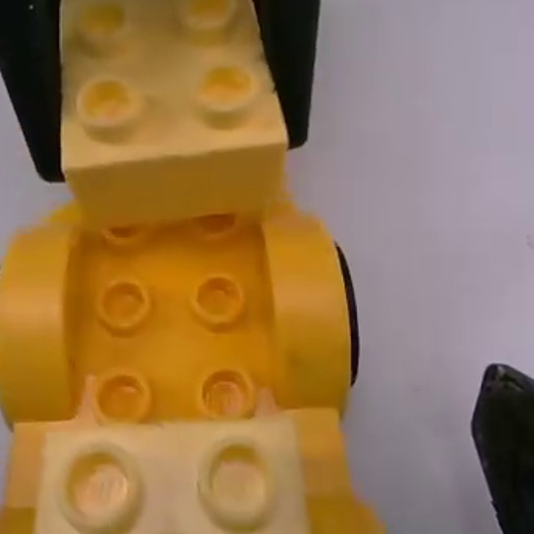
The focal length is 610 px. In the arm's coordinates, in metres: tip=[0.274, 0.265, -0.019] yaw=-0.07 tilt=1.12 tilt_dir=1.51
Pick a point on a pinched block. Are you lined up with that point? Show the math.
Pinched block: at (169, 64)
Going straight down, the gripper lands at: (189, 402)
Offset right in the picture ≈ -0.002 m
Offset up in the picture ≈ 0.039 m
Picture right, in the arm's axes = (cos(yaw), sin(yaw)) = (cos(-0.07), sin(-0.07)) = (0.998, -0.070)
Picture up, in the arm's axes = (-sin(yaw), cos(yaw)) = (0.070, 0.998)
Move = offset right · picture right + offset up · picture up = -0.002 · (0.998, -0.070) + 0.039 · (0.070, 0.998) = (0.001, 0.039) m
New position = tip + move = (0.274, 0.265) + (0.001, 0.039) = (0.275, 0.304) m
Length of the move = √(0.001² + 0.039²) = 0.039 m
Lined up (within 0.02 m)? 0.039 ≥ 0.02, so no
